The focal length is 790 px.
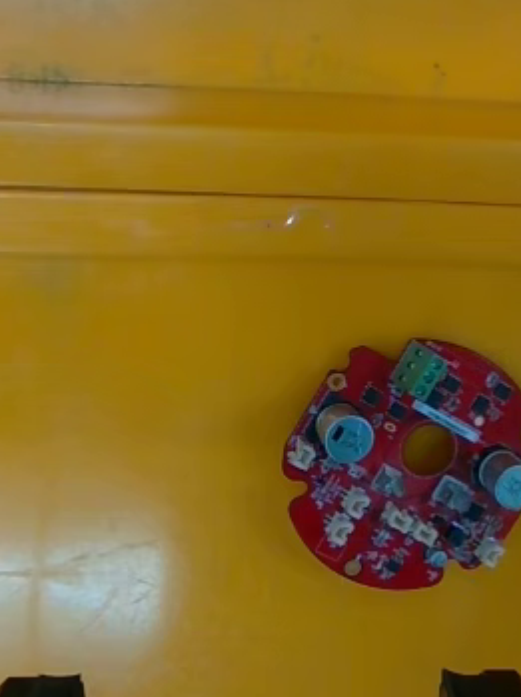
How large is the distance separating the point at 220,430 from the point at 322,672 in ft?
0.385

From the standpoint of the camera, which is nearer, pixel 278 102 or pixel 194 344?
pixel 278 102

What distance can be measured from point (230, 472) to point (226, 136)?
13.9 cm

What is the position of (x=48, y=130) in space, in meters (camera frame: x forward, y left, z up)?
(0.173, 0.047, 0.048)

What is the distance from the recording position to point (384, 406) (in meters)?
0.267

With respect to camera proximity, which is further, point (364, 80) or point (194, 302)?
point (194, 302)

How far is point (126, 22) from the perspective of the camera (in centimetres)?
22.5

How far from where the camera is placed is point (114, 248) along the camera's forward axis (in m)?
0.184

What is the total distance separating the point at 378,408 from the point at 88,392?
3.85 inches

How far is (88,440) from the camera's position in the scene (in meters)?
0.272

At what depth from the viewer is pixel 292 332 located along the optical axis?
0.262 m

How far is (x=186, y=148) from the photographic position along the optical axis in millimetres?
176

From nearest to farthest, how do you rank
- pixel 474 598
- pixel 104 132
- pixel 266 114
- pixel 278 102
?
pixel 104 132 < pixel 266 114 < pixel 278 102 < pixel 474 598

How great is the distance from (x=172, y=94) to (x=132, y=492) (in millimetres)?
137

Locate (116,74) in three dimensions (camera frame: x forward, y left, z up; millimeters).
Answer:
(230, 42, 81)

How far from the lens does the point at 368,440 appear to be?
0.250 m

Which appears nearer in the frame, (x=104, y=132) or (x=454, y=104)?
(x=104, y=132)

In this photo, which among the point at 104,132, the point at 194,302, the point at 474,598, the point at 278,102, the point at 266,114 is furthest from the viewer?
the point at 474,598

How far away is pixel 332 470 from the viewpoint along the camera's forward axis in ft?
0.881

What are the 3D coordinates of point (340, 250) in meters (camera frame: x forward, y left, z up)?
(0.187, -0.019, 0.023)

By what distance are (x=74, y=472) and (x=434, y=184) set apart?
0.163m

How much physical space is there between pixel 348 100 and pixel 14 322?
0.126 m

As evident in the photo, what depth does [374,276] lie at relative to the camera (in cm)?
25.7
